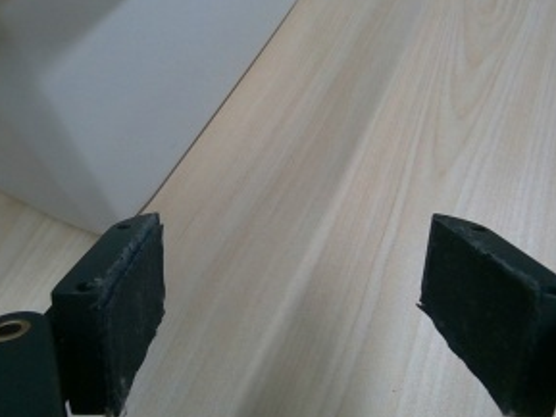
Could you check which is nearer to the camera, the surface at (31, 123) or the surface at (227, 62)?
Of the surface at (31, 123) and the surface at (227, 62), nearest the camera position is the surface at (31, 123).
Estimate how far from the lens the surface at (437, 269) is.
From the viewpoint of this photo, the surface at (437, 269) is 9.9 centimetres away.
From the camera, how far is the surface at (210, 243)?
From where the picture was taken, the surface at (210, 243) is about 18.1 centimetres away.
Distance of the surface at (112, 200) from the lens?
The surface at (112, 200) appears at a camera distance of 15.3 centimetres.
